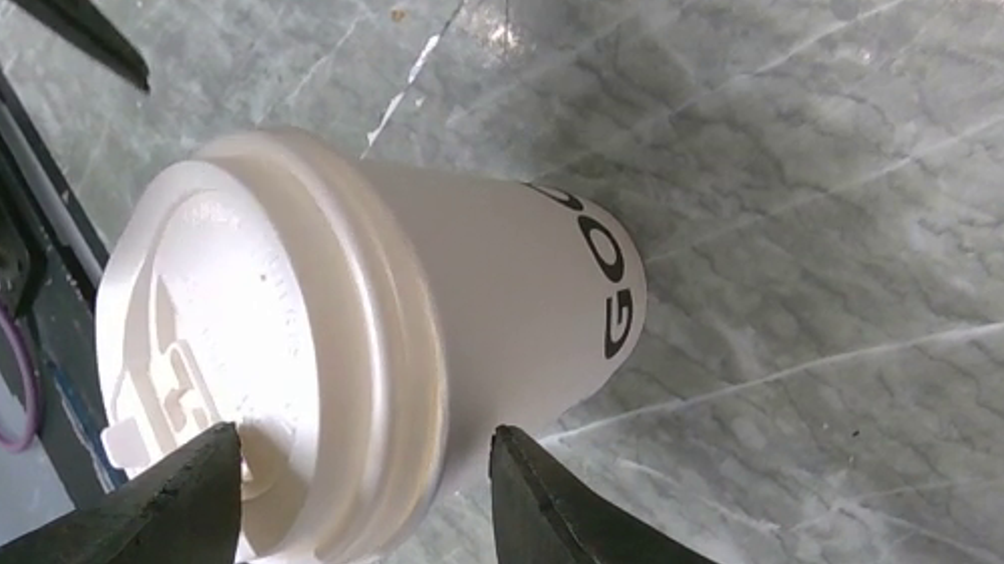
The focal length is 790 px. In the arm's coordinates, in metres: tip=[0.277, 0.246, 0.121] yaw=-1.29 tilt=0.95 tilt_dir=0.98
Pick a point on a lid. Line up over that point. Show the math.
Lid: pixel (252, 308)
Going straight down, the gripper lands at: (366, 440)
Offset right in the image ≈ -0.007 m
Offset up in the image ≈ 0.027 m
Image right, in the arm's axes = (cos(yaw), sin(yaw)) = (cos(-1.29), sin(-1.29)) = (0.277, -0.961)
Image up, in the arm's axes = (-sin(yaw), cos(yaw)) = (0.961, 0.277)
Move = offset right · image right + offset up · image up = -0.007 · (0.277, -0.961) + 0.027 · (0.961, 0.277) = (0.024, 0.014) m
Target = tip + move = (0.277, 0.246) + (0.024, 0.014) = (0.301, 0.260) m
Length of the move = √(0.024² + 0.014²) = 0.028 m
Lined up before moving (within 0.02 m)? 0.028 ≥ 0.02, so no
